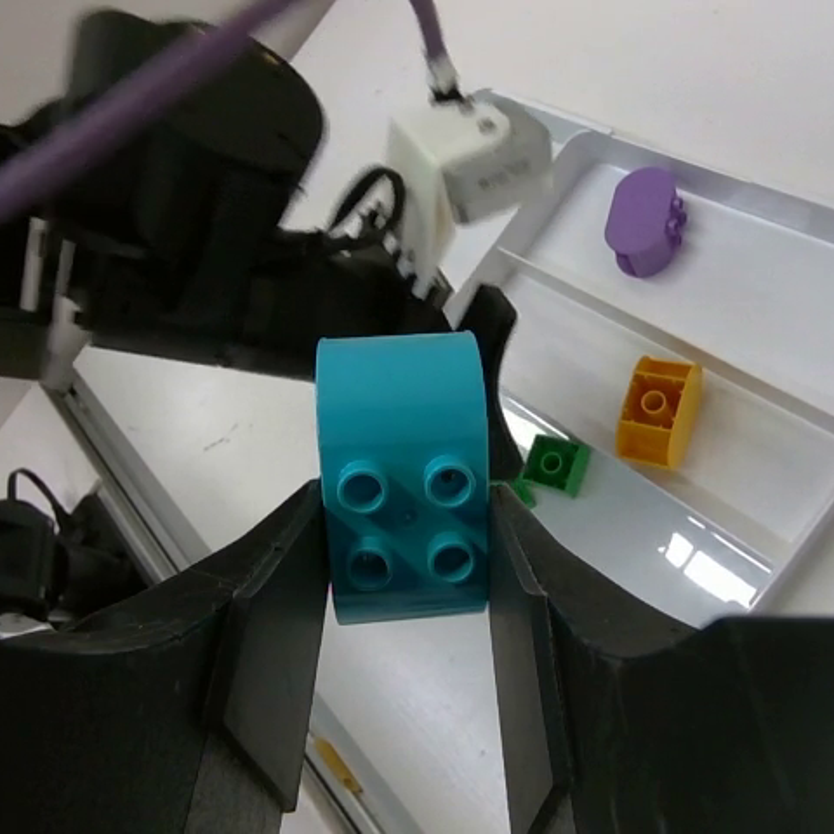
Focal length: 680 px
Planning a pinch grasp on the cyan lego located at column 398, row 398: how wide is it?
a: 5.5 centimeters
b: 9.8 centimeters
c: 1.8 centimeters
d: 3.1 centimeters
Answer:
d
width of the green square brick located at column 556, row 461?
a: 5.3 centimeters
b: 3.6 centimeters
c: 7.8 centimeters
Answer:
b
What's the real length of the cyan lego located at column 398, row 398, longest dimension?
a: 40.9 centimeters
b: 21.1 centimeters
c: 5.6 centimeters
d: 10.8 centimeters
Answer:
c
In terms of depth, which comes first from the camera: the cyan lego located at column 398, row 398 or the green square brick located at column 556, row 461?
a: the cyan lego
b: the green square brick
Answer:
a
